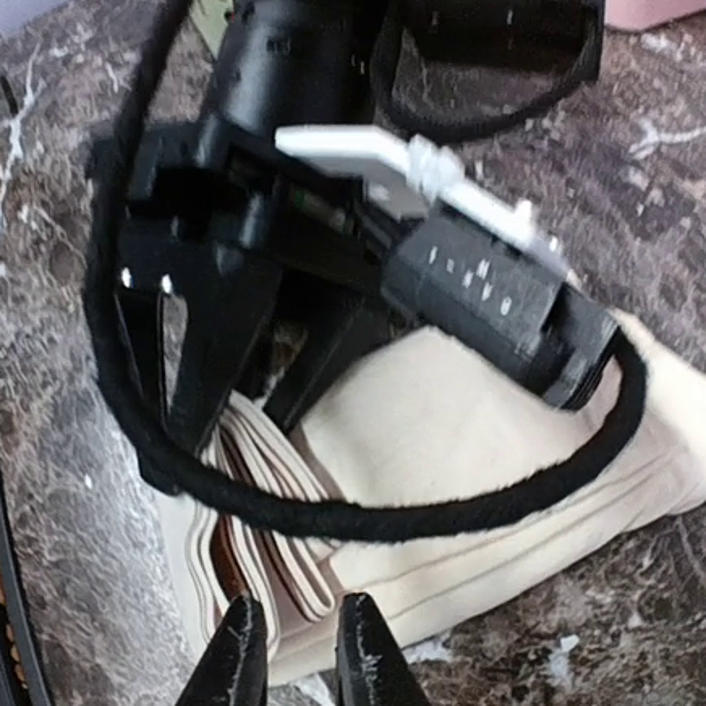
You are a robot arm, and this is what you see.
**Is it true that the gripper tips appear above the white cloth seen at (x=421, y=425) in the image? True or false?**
false

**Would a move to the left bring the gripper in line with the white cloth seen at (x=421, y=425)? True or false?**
false

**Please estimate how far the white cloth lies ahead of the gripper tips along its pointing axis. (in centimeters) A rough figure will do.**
10 centimetres

